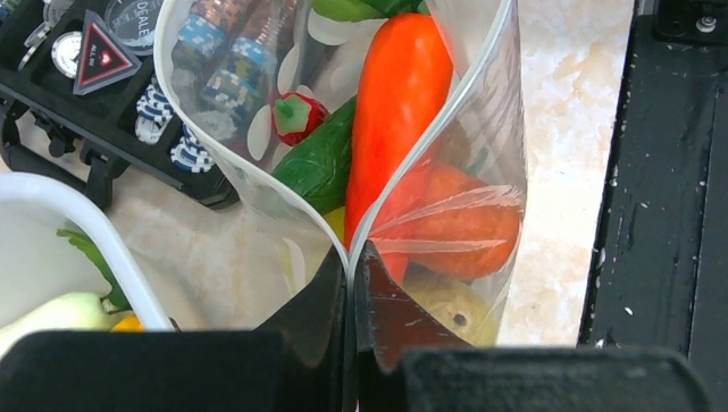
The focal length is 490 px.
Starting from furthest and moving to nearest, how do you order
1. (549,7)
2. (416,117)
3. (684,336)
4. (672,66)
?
(549,7)
(672,66)
(684,336)
(416,117)

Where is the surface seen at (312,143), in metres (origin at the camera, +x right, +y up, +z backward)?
(-0.022, 0.027, -0.213)

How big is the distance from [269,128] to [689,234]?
0.308 metres

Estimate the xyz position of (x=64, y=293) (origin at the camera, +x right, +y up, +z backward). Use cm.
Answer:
(-23.1, -6.7, -37.3)

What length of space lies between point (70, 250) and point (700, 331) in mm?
431

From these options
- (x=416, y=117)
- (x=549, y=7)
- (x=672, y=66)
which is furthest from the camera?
(x=549, y=7)

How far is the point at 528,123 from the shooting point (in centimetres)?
39.2

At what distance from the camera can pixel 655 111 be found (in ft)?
1.239

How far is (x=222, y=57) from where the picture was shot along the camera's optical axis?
183mm

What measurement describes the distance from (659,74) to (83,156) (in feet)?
1.510

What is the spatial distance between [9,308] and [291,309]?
0.374 meters

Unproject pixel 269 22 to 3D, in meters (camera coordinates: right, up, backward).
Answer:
(-0.039, 0.075, -0.197)

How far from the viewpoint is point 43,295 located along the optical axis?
0.370m

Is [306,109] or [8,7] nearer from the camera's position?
[306,109]

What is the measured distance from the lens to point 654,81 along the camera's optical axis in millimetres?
385

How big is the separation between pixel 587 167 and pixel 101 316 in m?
0.377

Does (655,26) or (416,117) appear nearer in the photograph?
(416,117)

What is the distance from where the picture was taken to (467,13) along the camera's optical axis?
180mm

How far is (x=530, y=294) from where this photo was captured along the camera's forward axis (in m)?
0.356

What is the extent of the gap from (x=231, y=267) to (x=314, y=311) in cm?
31.4

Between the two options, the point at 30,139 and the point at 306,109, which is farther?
the point at 30,139

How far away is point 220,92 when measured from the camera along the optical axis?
7.29 inches

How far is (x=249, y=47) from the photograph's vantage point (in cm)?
19.3
